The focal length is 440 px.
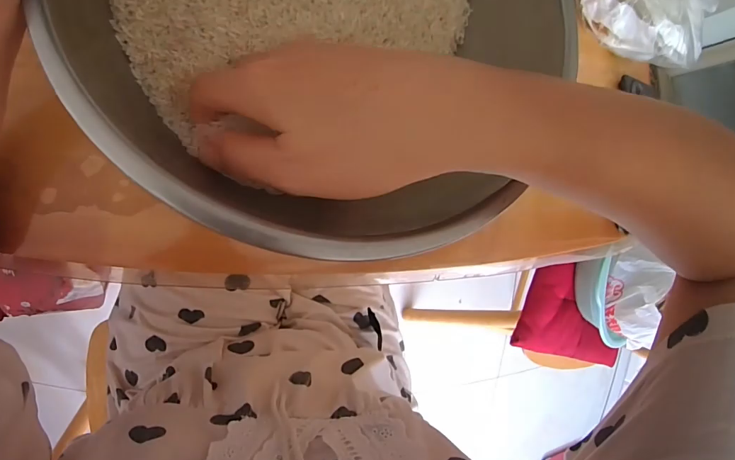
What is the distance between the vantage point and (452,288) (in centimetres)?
124.8

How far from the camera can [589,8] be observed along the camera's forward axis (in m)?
0.35

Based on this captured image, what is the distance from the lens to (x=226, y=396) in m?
0.31

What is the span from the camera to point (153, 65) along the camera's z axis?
198 mm

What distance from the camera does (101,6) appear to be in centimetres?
17.2

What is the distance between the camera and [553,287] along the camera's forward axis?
79.0 centimetres

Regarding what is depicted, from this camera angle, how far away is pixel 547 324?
78.4 centimetres

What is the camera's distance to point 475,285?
126.6 cm
